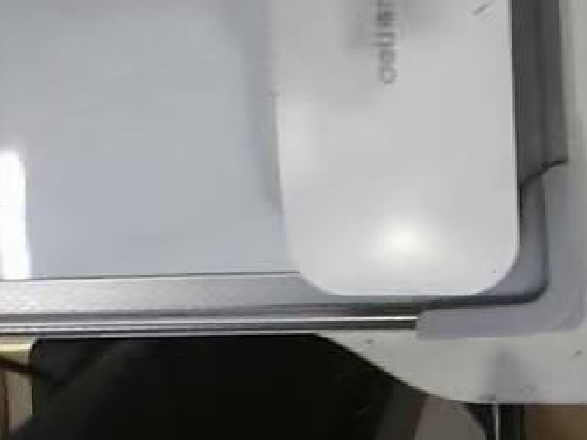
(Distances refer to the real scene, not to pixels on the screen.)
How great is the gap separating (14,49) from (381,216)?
0.421 ft

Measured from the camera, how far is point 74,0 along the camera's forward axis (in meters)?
0.264

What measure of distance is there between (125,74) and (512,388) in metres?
0.148

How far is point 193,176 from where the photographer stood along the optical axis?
0.854 ft

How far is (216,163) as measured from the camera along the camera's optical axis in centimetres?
25.8

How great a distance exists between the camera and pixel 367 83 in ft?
0.697

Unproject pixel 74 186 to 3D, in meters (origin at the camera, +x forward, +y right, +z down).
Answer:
(0.270, -0.066, -0.010)

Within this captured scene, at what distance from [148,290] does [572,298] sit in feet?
0.410

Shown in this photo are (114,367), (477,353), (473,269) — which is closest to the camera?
(114,367)

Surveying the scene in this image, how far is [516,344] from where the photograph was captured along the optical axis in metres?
0.249

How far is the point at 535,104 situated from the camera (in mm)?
229

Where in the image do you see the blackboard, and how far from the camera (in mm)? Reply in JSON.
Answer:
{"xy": [88, 70], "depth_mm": 266}

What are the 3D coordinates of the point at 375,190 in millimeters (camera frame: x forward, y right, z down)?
(216, 21, -8)

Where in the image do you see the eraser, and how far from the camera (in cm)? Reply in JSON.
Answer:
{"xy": [388, 55], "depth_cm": 21.0}

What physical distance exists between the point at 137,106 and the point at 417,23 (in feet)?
0.312

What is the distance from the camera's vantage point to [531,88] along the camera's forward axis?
0.750ft

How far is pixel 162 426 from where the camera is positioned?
0.116 metres

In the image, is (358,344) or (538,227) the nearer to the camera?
(538,227)

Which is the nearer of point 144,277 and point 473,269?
point 473,269
